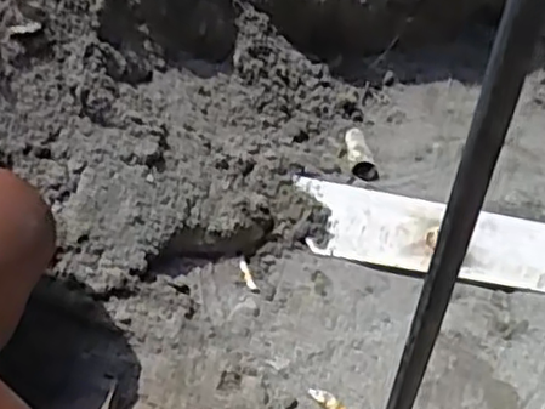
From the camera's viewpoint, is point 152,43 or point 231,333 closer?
point 231,333

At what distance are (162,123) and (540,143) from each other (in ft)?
1.693

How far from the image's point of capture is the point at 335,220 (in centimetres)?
88.7

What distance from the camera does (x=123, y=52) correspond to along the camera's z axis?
83.3 centimetres

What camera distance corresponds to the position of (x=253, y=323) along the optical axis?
0.788 meters

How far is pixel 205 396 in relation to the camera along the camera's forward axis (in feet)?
2.367

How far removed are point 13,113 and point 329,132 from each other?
395mm

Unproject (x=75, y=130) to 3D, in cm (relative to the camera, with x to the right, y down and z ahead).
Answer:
(-19.2, -7.3, 78.9)

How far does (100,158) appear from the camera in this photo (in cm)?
78.7

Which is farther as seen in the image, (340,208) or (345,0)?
(345,0)

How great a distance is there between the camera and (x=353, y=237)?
0.880m

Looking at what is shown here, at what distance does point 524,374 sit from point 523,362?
15 mm

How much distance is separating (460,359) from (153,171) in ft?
1.169

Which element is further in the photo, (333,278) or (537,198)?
(537,198)

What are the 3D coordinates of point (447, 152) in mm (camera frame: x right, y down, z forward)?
(227, -68, 1023)

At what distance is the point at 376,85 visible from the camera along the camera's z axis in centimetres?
110.2

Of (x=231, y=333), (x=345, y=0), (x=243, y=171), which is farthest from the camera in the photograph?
(x=345, y=0)

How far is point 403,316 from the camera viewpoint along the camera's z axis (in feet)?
2.676

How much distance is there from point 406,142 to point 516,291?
0.877 ft

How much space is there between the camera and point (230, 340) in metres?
0.763

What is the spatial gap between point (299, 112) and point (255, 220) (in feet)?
0.696

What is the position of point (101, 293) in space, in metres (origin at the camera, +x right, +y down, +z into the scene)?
(-0.158, 0.082, 0.751)

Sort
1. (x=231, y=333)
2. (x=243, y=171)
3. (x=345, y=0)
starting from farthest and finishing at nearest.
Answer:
(x=345, y=0), (x=243, y=171), (x=231, y=333)
